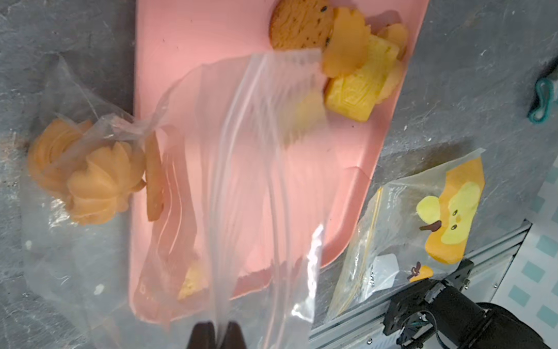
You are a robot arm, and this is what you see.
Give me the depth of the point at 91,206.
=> Somewhere near 15.1 cm.
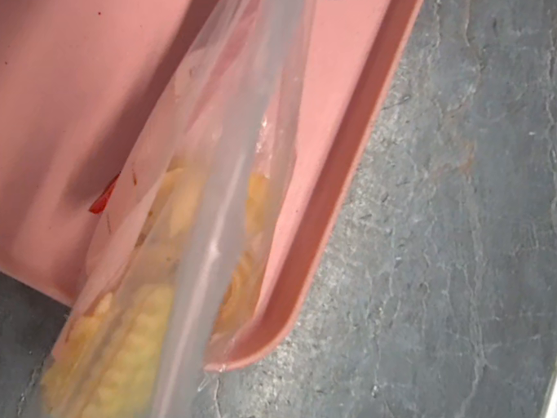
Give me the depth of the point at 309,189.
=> Somewhere near 22.7 cm.
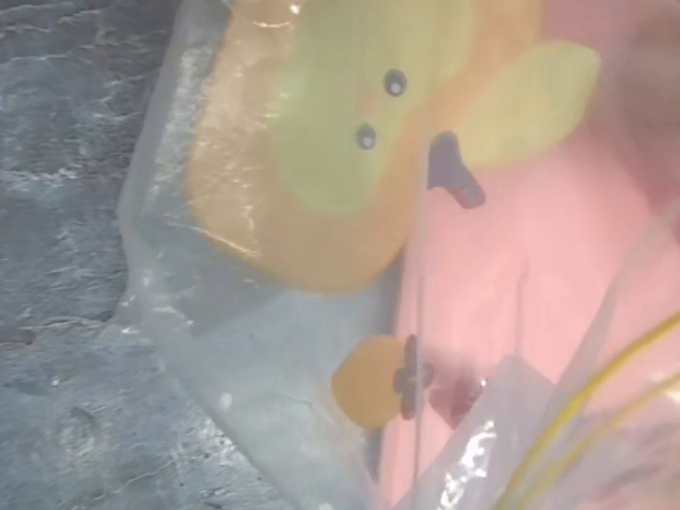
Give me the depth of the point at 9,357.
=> Somewhere near 23.0 cm.
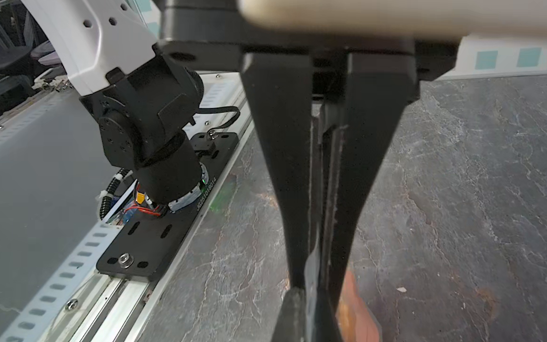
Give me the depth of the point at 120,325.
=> Somewhere near 29.4 cm.
